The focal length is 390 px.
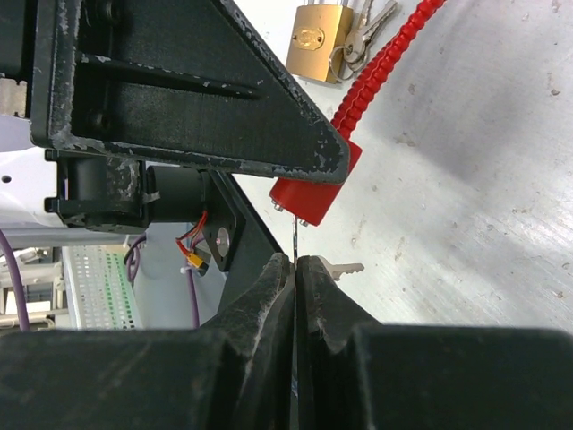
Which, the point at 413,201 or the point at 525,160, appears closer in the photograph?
the point at 525,160

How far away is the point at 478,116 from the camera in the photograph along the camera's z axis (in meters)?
0.166

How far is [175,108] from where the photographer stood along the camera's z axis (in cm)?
11.7

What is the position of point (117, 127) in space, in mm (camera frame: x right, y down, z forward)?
(-49, -26, 115)

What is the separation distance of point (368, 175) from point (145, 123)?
0.144m

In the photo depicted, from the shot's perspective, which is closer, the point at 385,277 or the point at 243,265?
the point at 385,277

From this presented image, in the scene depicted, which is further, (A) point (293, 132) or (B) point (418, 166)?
(B) point (418, 166)

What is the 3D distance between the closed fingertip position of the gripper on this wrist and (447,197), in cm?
8.3

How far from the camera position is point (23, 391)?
0.104ft

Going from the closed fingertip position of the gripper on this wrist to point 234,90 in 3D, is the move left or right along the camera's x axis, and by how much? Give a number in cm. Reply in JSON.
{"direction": "left", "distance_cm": 1.9}

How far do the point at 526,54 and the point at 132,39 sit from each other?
0.144m

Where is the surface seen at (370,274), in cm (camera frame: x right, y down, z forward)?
(4.9, 3.5, 22.5)

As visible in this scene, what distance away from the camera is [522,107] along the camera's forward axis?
0.150 meters

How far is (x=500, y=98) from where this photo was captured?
0.158 m

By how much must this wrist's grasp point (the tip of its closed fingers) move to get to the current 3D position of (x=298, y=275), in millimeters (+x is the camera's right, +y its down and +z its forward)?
(0, 1, -24)

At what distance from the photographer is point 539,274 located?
0.144 metres

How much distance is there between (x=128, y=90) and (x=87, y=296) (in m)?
0.685

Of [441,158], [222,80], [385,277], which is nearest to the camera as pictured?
[222,80]

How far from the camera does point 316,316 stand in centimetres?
8.7

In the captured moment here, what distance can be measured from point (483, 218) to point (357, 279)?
9.0 cm

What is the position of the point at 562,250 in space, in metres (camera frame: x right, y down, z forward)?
(0.101, 0.013, 0.137)

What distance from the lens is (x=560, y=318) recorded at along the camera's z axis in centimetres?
13.7

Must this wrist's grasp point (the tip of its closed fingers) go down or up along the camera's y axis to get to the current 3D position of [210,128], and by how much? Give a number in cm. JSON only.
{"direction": "up", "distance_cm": 4.4}

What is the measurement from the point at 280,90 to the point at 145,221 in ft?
1.038

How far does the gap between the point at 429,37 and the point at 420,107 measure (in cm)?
3.5

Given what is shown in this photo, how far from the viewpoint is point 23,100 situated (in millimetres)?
101

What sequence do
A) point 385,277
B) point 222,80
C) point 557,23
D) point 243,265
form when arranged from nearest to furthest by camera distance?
point 222,80, point 557,23, point 385,277, point 243,265
